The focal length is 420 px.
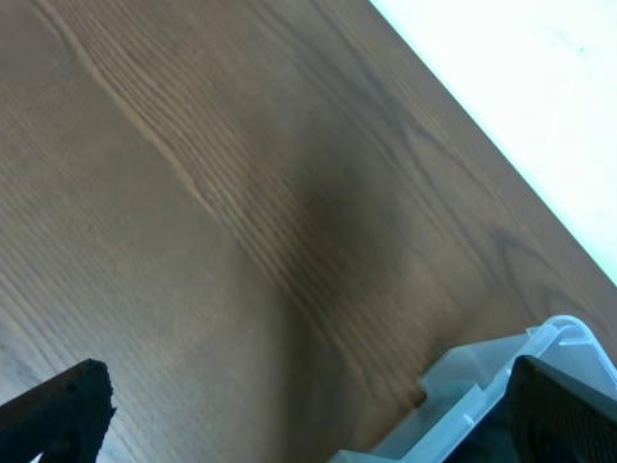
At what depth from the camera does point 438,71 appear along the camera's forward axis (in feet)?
1.844

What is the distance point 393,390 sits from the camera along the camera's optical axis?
0.417 m

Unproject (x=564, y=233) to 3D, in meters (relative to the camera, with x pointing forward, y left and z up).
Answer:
(0.565, -0.344, -0.003)

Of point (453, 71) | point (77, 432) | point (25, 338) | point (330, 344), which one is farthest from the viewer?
point (453, 71)

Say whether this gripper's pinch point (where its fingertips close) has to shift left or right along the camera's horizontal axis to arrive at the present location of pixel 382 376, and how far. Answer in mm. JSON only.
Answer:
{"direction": "right", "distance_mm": 77}

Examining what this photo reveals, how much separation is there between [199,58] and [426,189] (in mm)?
297

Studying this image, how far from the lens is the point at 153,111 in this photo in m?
0.411

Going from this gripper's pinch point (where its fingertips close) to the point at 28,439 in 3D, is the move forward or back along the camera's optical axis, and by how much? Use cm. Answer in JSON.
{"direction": "back", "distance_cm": 2.5}

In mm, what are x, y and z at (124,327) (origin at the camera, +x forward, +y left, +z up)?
(348, 156, -81)

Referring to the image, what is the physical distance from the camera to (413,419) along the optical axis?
40.9 centimetres

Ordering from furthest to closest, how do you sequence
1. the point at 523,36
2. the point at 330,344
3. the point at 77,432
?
the point at 523,36 > the point at 330,344 > the point at 77,432

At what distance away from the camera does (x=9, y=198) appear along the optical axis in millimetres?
344

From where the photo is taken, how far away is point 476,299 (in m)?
0.484

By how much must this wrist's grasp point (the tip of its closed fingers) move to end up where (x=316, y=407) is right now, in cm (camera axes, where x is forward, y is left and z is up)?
(29.1, -1.1, -12.9)

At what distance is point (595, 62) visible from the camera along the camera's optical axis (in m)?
0.432

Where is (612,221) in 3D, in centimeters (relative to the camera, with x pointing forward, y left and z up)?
(52.1, -37.6, 1.2)

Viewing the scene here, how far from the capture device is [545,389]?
0.258ft

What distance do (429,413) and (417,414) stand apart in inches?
0.64

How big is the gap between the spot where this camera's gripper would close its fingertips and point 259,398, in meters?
0.301

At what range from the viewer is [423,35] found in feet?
1.789

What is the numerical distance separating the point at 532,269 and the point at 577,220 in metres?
0.098

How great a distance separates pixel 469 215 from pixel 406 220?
93 mm

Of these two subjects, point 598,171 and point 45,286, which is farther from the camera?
point 598,171

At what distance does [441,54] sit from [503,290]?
12.14 inches

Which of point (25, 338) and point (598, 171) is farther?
point (598, 171)

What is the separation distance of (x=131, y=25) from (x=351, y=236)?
12.60 inches
